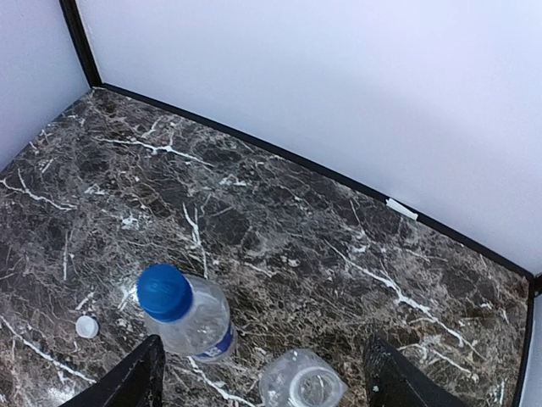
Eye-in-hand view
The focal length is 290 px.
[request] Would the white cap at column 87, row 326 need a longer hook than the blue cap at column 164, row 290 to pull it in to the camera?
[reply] yes
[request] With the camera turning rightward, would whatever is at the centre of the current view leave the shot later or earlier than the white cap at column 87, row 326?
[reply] later
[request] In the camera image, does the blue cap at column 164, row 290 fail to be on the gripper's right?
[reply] yes
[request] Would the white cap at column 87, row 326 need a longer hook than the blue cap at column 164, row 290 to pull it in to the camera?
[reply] yes
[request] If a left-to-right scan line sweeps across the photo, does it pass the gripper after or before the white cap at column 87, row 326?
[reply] after
